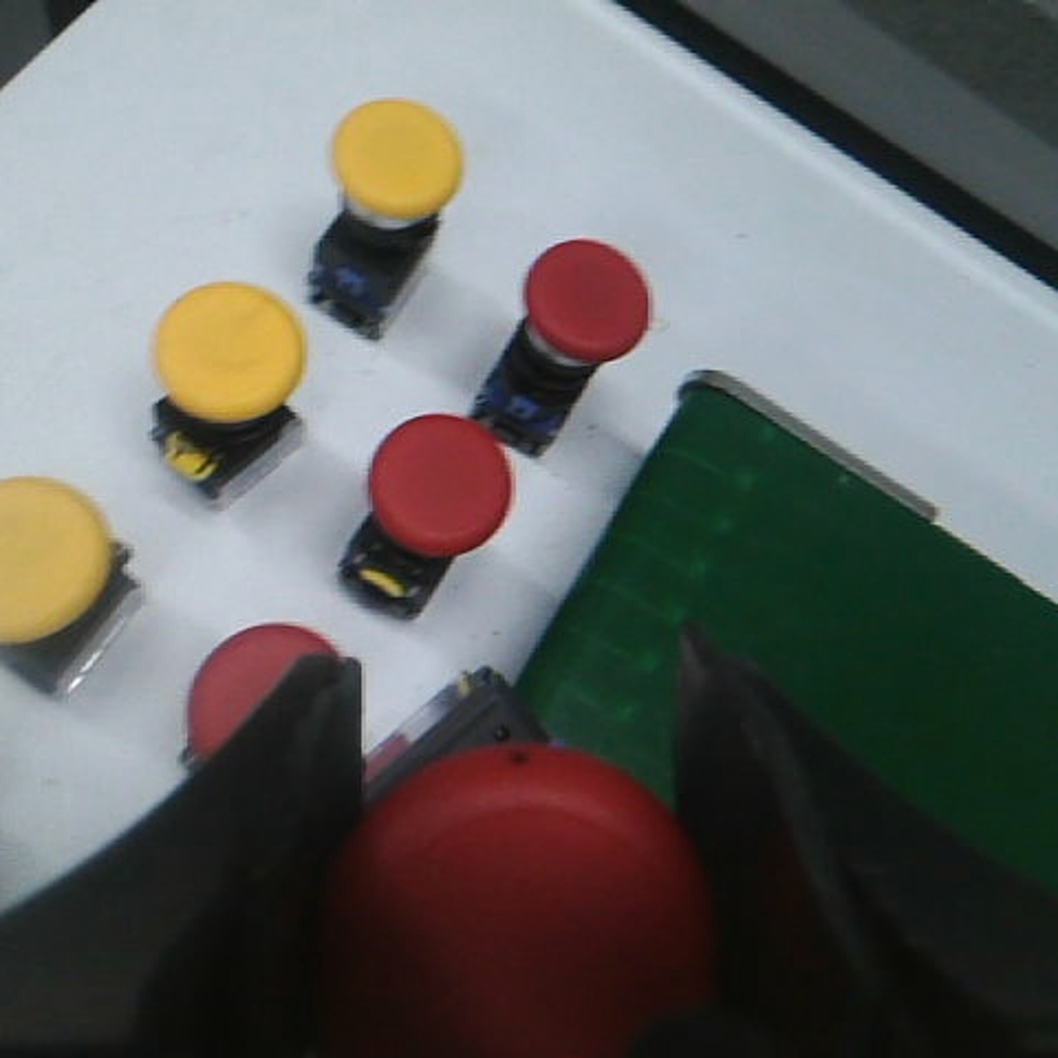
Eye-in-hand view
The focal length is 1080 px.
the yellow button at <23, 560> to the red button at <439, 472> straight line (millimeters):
100
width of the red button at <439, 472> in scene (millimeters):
36
